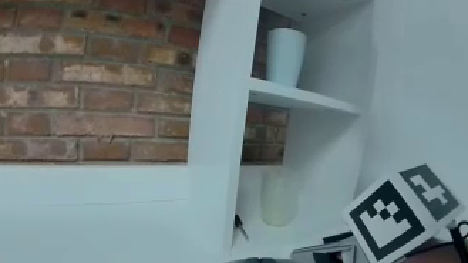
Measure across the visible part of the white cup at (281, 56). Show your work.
Physical size ≈ 7.1 cm
Endpoints: (267, 55), (304, 59)
Size in pixels = √((304 − 267)² + (59 − 55)²) = 37 px
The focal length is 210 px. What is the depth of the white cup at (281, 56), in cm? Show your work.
Distance from the camera = focal length × physical size / size in pixels = 210 × 7.1 / 37 = 40.3 cm
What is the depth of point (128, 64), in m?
0.43
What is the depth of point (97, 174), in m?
0.37
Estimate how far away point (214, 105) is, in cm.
31.8
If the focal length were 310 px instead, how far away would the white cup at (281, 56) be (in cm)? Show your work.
Distance from the camera = focal length × physical size / size in pixels = 310 × 7.1 / 37 = 59.5 cm
